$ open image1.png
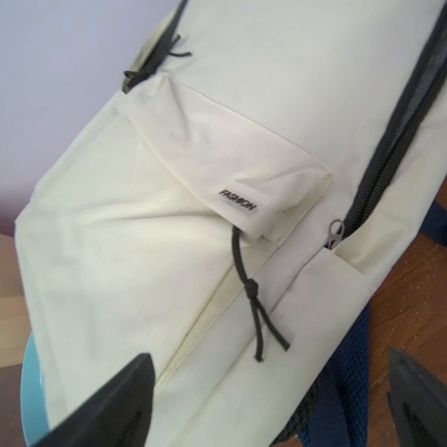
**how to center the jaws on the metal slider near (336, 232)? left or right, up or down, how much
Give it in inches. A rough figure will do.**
2 inches to the right and 0 inches up in the end effector's frame.

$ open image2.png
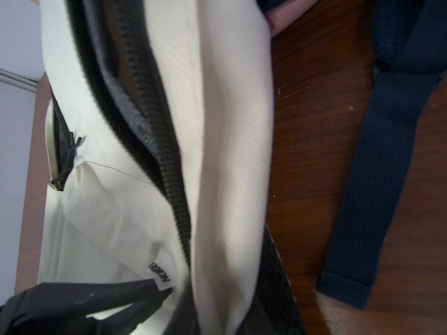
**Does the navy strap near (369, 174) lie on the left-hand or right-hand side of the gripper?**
Should be right.

